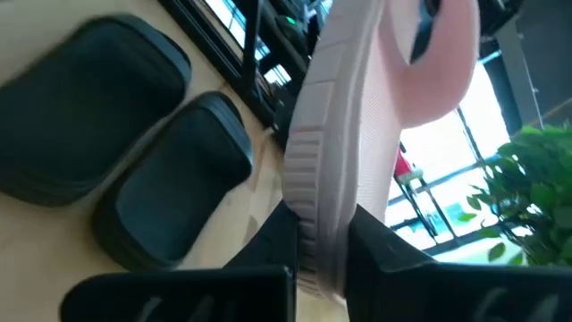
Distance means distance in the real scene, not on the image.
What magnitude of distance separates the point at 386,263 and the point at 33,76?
26.9cm

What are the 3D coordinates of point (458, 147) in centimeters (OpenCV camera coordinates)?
(199.8, -17.9, 338.6)

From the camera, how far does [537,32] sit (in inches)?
109.66

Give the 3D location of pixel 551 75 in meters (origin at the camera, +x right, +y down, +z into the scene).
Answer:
(2.532, -0.836, 2.766)

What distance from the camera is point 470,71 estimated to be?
0.593ft

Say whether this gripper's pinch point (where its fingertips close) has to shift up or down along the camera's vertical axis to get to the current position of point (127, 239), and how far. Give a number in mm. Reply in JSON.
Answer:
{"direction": "down", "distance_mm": 38}

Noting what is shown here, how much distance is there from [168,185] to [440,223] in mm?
3837

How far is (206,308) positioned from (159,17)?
1.670 feet

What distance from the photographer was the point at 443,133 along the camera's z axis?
11.163 feet

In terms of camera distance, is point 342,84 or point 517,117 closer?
point 342,84

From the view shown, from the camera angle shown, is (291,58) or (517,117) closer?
(291,58)

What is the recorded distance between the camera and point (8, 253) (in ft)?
0.56

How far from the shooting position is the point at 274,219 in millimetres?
85

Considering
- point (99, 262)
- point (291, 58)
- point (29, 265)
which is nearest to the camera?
point (29, 265)

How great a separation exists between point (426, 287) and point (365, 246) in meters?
0.03

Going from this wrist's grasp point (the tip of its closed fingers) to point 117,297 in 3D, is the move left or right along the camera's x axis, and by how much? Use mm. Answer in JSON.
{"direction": "left", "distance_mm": 32}

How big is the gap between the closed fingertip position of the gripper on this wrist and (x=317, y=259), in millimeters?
25

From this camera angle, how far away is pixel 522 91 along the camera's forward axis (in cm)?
300.7

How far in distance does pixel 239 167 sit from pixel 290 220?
0.925ft

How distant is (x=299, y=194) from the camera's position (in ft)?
0.29

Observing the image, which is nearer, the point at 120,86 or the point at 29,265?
the point at 29,265

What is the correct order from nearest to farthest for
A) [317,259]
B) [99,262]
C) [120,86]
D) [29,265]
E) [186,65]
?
[317,259], [29,265], [99,262], [120,86], [186,65]

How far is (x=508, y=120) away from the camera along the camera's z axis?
10.328 ft

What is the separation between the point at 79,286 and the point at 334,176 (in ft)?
0.21

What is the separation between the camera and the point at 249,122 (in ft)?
1.72

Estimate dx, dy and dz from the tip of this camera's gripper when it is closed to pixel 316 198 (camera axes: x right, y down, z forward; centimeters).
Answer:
(-0.2, -0.8, -2.2)

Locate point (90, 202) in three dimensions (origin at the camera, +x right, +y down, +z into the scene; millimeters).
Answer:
(-154, 31, 223)
